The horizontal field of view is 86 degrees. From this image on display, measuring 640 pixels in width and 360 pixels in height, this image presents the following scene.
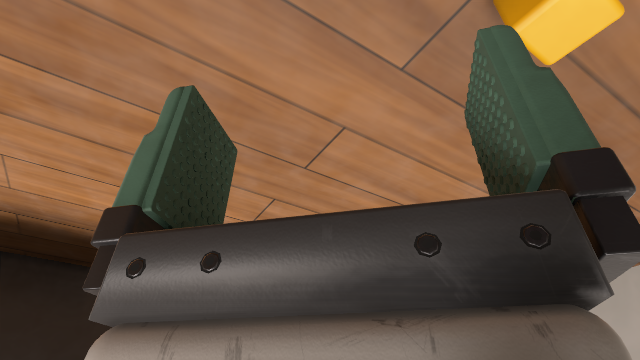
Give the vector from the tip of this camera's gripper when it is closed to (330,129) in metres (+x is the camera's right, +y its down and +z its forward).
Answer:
(0.007, -0.033, 0.296)

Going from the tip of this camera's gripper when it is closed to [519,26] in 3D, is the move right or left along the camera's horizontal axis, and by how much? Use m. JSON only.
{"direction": "right", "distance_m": 0.143}

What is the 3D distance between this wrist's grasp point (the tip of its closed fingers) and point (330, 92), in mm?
256

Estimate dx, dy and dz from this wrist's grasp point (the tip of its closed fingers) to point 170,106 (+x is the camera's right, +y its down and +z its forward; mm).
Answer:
(-57, 5, -12)

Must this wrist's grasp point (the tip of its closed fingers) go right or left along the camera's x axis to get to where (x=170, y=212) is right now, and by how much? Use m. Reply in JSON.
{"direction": "left", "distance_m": 0.049}

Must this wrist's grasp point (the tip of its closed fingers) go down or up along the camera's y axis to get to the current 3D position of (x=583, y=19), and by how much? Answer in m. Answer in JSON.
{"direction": "up", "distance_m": 0.086}

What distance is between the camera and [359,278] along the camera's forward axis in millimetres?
61

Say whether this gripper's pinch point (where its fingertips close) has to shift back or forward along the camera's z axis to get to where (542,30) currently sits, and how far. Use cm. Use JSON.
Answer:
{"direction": "forward", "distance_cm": 12.6}

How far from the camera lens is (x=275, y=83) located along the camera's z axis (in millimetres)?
366

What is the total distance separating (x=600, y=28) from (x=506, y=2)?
6.9 cm

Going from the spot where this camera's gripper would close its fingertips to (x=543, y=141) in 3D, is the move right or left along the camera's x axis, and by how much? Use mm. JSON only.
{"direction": "right", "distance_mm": 44}

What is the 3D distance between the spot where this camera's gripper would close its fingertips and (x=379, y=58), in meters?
0.236

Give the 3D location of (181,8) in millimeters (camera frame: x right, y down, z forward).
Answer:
(-122, -151, 300)

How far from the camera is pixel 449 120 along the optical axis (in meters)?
0.408

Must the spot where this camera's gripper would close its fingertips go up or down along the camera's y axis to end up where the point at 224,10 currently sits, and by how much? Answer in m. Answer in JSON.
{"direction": "up", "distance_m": 0.120}

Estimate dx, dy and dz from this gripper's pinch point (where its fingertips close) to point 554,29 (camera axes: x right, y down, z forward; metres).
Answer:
(0.169, -0.082, 0.125)

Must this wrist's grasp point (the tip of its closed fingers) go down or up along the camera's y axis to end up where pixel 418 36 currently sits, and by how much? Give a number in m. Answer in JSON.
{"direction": "up", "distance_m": 0.105}

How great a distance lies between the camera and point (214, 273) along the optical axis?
2.70 inches

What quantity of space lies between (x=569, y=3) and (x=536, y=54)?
0.136 feet

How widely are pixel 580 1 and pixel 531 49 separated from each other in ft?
0.134
